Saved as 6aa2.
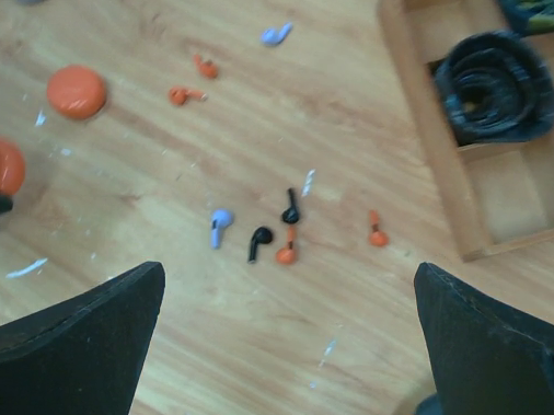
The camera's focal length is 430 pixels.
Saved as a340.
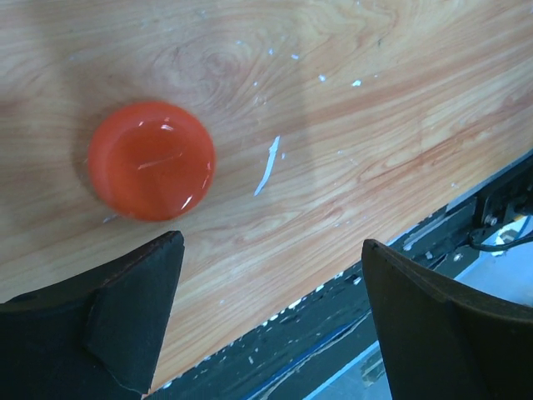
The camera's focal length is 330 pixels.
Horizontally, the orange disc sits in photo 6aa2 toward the left.
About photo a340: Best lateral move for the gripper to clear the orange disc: right.
